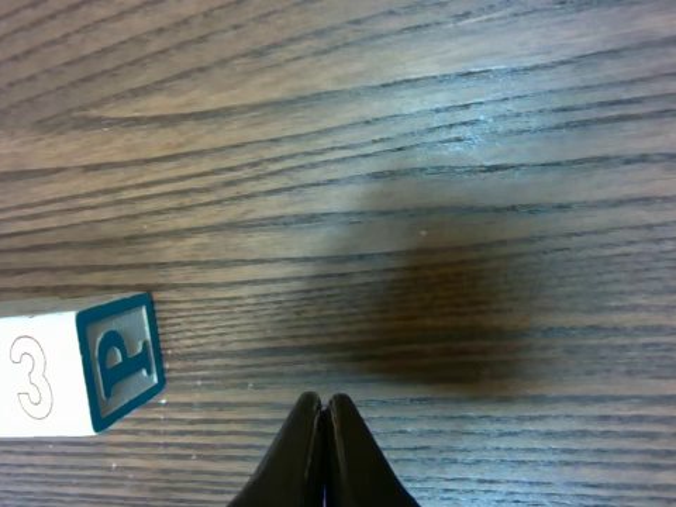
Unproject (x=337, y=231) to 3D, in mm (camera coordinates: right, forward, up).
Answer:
(0, 118, 6)

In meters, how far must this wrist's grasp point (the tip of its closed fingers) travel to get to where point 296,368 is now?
0.029

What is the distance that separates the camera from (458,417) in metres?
0.115

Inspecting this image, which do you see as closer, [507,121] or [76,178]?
[507,121]

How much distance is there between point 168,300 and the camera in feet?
0.423

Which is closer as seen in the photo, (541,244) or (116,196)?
(541,244)

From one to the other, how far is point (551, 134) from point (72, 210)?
0.433 feet

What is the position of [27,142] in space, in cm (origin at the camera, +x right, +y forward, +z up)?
(-9.5, 13.5, 3.4)

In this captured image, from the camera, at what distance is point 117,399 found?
111 millimetres

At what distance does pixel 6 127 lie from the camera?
0.136m

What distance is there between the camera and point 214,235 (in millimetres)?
125

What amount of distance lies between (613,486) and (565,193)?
70mm

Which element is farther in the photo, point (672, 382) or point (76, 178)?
point (76, 178)

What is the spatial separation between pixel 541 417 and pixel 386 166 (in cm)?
7.1

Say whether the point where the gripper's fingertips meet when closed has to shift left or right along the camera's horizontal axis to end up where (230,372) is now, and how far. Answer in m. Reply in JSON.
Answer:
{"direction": "left", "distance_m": 0.027}

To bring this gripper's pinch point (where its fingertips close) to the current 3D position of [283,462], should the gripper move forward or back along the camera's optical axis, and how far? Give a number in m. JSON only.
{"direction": "back", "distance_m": 0.030}

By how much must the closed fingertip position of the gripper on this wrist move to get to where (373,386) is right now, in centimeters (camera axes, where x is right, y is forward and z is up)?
(1.3, 2.4, 0.0)

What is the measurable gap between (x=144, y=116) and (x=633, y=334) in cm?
13.6

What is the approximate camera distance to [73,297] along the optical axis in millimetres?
136

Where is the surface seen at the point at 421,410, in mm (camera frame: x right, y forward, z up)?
(21, 117, -40)

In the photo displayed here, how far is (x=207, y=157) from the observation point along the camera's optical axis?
0.405 ft

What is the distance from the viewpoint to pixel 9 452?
0.476ft

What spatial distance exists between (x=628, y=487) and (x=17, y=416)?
0.145m

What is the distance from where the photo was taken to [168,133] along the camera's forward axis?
0.411 feet

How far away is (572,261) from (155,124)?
0.373 ft
